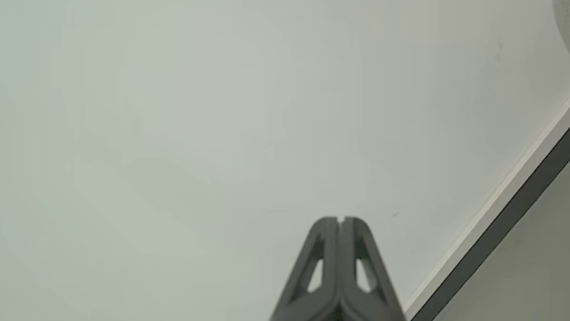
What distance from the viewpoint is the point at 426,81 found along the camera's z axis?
2.100 feet

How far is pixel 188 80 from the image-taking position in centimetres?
65.6

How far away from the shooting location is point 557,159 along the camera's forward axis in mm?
678

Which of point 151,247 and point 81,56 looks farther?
point 151,247

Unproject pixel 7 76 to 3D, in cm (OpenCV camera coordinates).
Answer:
(-36.3, -10.8, 66.1)

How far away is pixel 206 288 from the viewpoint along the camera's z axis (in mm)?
823

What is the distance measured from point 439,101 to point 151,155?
42.4cm

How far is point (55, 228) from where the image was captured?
0.771m

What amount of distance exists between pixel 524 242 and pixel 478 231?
0.077m

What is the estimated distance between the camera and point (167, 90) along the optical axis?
26.11 inches

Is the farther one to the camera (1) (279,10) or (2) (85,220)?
(2) (85,220)

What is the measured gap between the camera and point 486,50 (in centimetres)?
61.9

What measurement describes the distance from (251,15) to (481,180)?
42.3 cm

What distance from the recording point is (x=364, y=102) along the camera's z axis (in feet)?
2.159

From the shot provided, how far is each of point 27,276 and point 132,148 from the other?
0.323 metres

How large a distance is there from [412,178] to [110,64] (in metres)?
0.455

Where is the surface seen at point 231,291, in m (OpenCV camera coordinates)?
(-0.098, 0.232, 0.824)

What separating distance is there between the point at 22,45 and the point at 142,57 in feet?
0.488

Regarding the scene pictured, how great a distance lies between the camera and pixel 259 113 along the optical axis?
67.2 cm

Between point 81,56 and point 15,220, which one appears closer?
point 81,56

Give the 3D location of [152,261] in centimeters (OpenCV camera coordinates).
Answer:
(-22.3, 17.1, 79.8)
